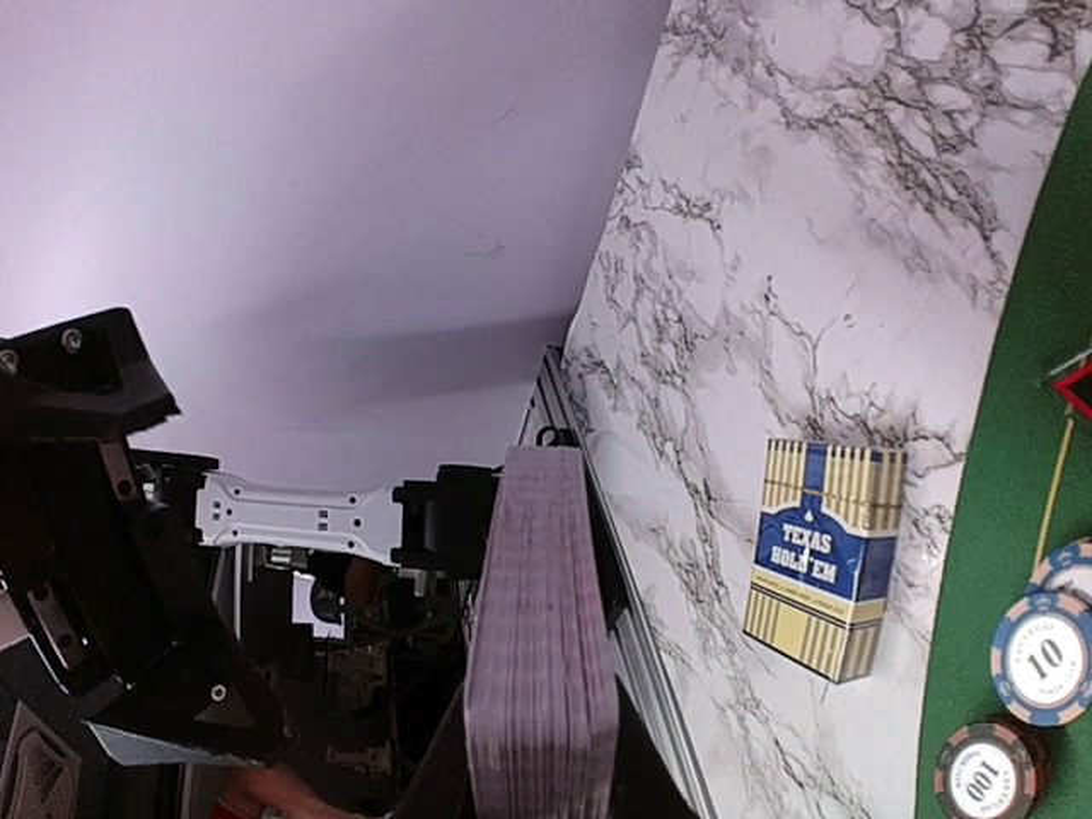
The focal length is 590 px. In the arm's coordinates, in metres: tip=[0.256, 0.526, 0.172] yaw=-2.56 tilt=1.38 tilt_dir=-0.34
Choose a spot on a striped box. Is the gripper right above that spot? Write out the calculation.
Striped box: pixel (831, 499)
Spot straight below the gripper: (1000, 626)
Error right in the picture ≈ -0.054 m
Error up in the picture ≈ 0.060 m
Picture right, in the arm's axes = (cos(yaw), sin(yaw)) = (cos(-2.56), sin(-2.56)) = (-0.836, -0.549)
Picture up, in the arm's axes = (-sin(yaw), cos(yaw)) = (0.549, -0.836)
Move = error right × picture right + error up × picture up = -0.054 × (-0.836, -0.549) + 0.060 × (0.549, -0.836) = (0.078, -0.021) m
New position = tip + move = (0.256, 0.526) + (0.078, -0.021) = (0.334, 0.505) m
Distance to move = √(0.078² + (-0.021)²) = 0.081 m
Lined up (within 0.02 m)? 0.081 ≥ 0.02, so no
